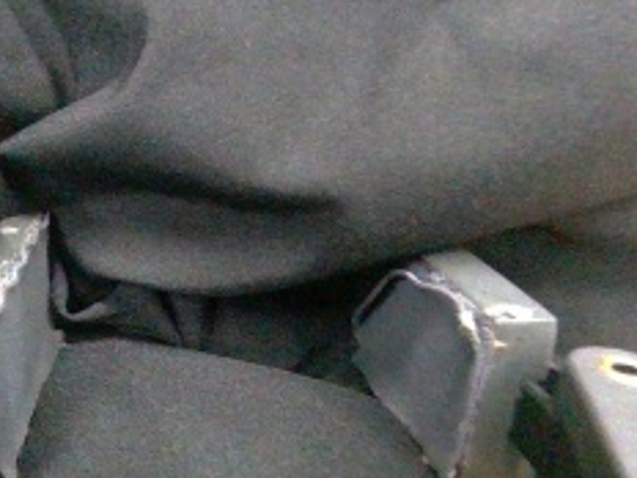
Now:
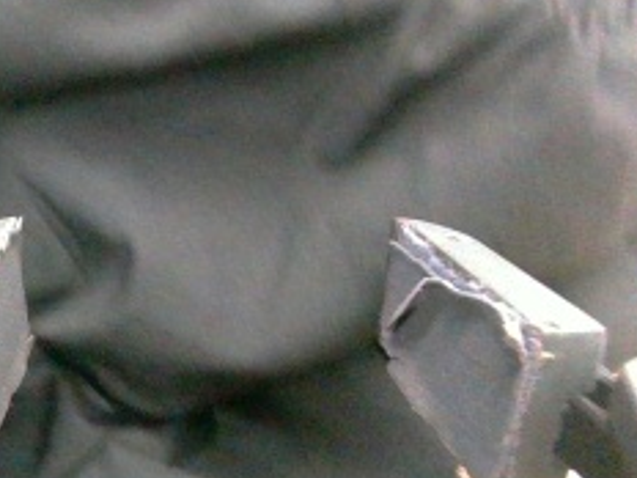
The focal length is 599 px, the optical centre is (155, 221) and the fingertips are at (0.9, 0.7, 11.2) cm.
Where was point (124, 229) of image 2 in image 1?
[142, 8]
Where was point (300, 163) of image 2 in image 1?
out of view
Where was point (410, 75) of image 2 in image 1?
out of view
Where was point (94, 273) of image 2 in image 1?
[91, 61]
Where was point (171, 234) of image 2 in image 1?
[206, 24]
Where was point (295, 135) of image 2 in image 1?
out of view
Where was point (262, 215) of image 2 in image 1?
[340, 14]
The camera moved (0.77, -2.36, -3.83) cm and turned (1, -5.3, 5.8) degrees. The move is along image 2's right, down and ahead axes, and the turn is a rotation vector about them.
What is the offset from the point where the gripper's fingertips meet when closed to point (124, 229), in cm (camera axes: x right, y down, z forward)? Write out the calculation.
Same point in image 1: (142, 8)
Lens distortion: small
Without the rotation = (142, 8) rotated by (-1, 5.3, -5.8) degrees = (176, 19)
Disparity in y = 19 - 229 = -210 px
Pixels from centre = 19 - 221 = -202 px
Depth = (focal length · move down - pixels from centre · move ahead) / disparity = (599 · (-2.36) - (-202) · (-3.83)) / (-210) = (-1413.64 - 773.66) / (-210) = -2187.3 / (-210) = 10.4 cm
Right of the camera = (x - centre x) · depth / focal length = (124 - 155) · 10.4 / 599 = -0.5 cm
Down from the camera = (y - centre y) · depth / focal length = (229 - 221) · 10.4 / 599 = 0.1 cm
From the fingertips = (right, down, depth) - fingertips = (-0.5, 0.1, 10.4) - (0.9, 0.7, 11.2) = (-1.4, -0.6, -0.8) cm
If I closed now, would that point be between the fingertips? yes
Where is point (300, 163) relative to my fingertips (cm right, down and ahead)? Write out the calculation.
Same point in image 1: out of view, so can't triangulate
Estimated depth ≈ 10.1 cm
Right of the camera = (x - centre x) · depth / focal length = (300 - 155) · 10.1 / 599 = 2.4 cm
Down from the camera = (y - centre y) · depth / focal length = (163 - 221) · 10.1 / 599 = -1.0 cm
From the fingertips = (right, down, depth) - fingertips = (2.4, -1.0, 10.1) - (0.9, 0.7, 11.2) = (1.5, -1.7, -1.1) cm
If I closed now, would that point be between the fingertips? no
